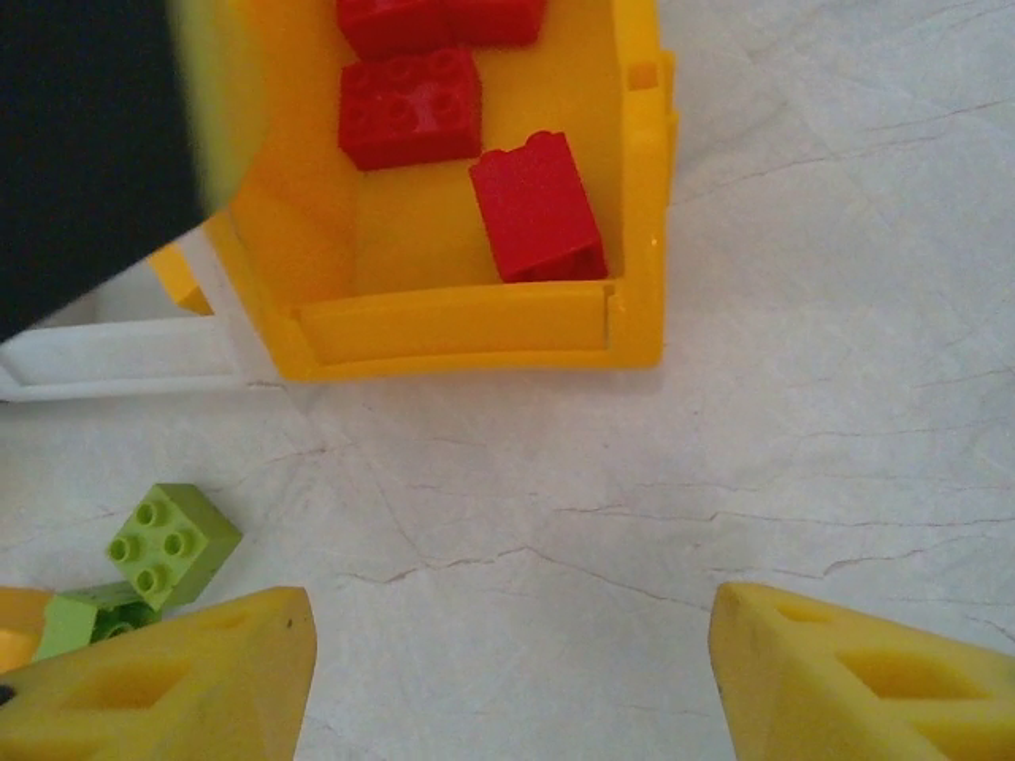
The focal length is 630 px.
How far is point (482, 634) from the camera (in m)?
0.205
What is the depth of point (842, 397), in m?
0.190
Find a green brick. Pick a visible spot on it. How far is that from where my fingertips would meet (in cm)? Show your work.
Where the fingertips would meet: at (510, 617), depth ~ 9.3 cm
Green brick: at (178, 539), depth ~ 21.5 cm
Forward = object depth - fingertip depth = 21.5 - 9.3 = 12.2 cm
Right of the fingertips ~ -11.3 cm
Down from the fingertips ~ 2.0 cm
Straight-line distance = sqrt(forward**2 + right**2 + down**2) = sqrt(12.2**2 + (-11.3)**2 + 2.0**2) = 16.7 cm
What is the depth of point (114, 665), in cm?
7.0
